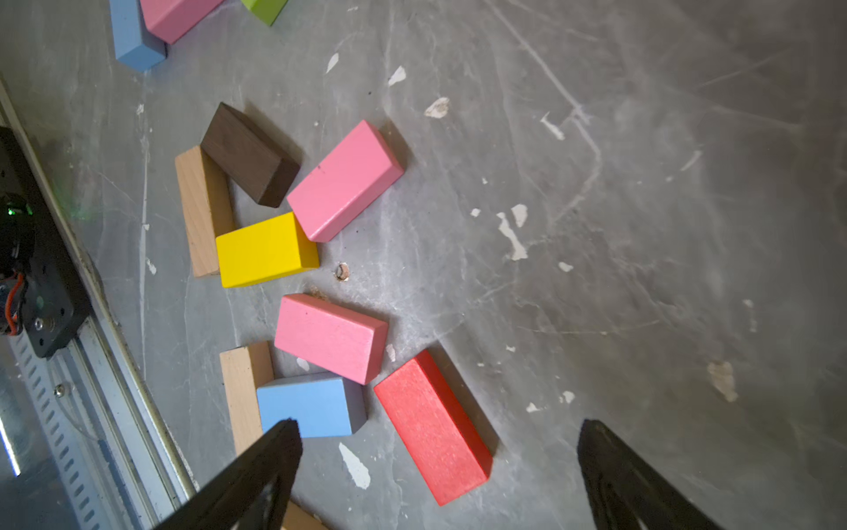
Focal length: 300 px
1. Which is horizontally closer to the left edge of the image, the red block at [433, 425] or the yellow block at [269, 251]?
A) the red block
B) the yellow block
B
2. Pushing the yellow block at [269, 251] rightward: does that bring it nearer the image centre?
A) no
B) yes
B
